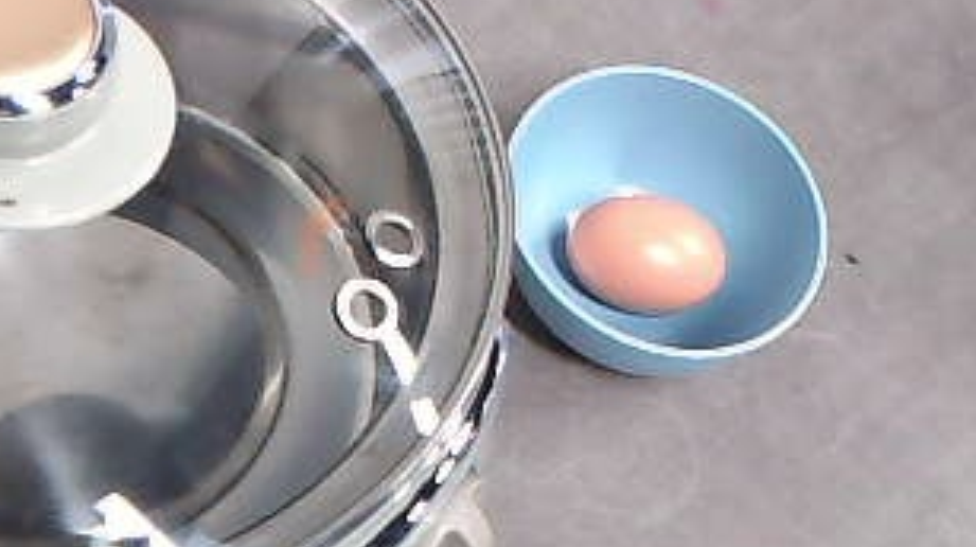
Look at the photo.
Q: Would you need to subtract from the egg located at (650, 252)'s x-coordinate to reach the centre's x?
A: yes
Q: Which way should the camera pan to bring the plate located at (777, 205) to the centre of the view, right or left?
A: right
